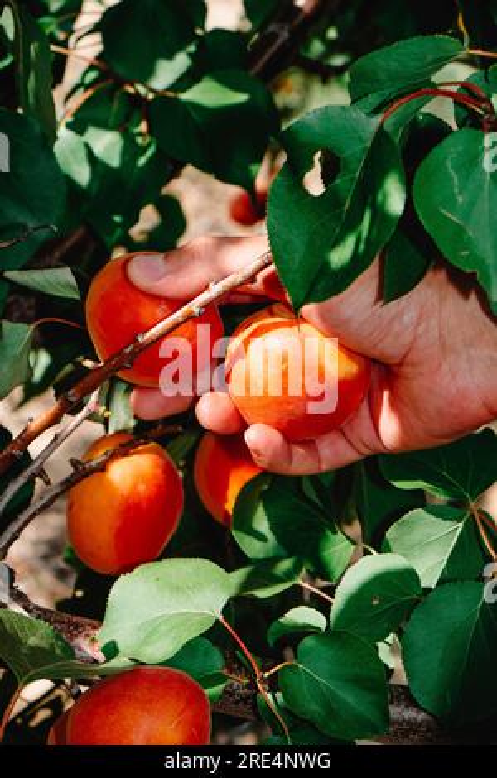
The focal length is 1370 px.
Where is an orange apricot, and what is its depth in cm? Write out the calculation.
Position in the image: (141, 710)
Endpoints: (57, 725), (207, 704)
Size in pixels = sqrt((207 - 57)^2 + (725 - 704)^2) = 151 px
Actual size: about 5.3 cm
Distance from the camera = focal length * actual size / size in pixels = 1370 * 5.3 / 151 = 48.1 cm
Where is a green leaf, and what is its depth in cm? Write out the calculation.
Position in the image: (342, 206)
Endpoints: (299, 307), (358, 110)
Size in pixels = sqrt((358 - 299)^2 + (307 - 110)^2) = 206 px
Actual size: about 6.7 cm
Distance from the camera = focal length * actual size / size in pixels = 1370 * 6.7 / 206 = 44.6 cm
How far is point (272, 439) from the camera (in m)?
0.571
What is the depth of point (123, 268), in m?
0.561
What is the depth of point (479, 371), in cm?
59.4
